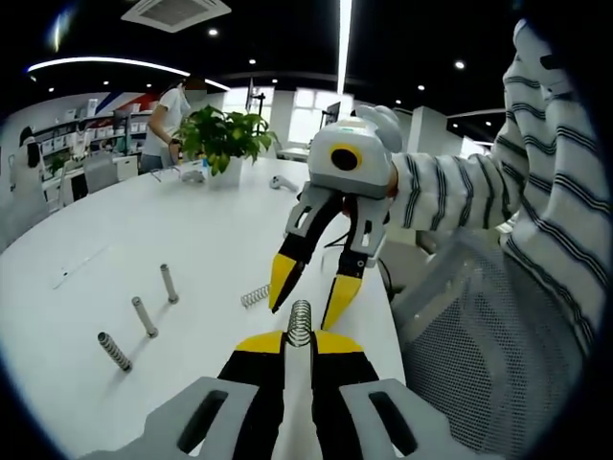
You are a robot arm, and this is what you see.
To pick up the spring, how wide is it across? Give it in centimetres. Leave out the unit.
Answer: 1.6
What's the 3D distance the spring at (302, 321) to the potted plant at (222, 144)? Give it in centimetres. Leave out the unit.
Answer: 68.9
Depth estimate for the spring, please. Give it in centimetres. Leave out the unit.
Answer: 12.6
